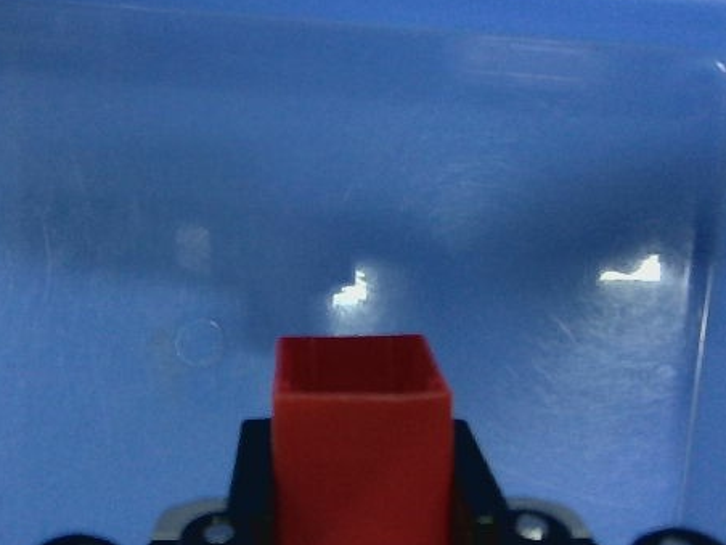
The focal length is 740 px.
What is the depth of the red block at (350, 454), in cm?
12.8
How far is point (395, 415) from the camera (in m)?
0.129
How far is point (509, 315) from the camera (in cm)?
25.4
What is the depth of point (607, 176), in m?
0.250
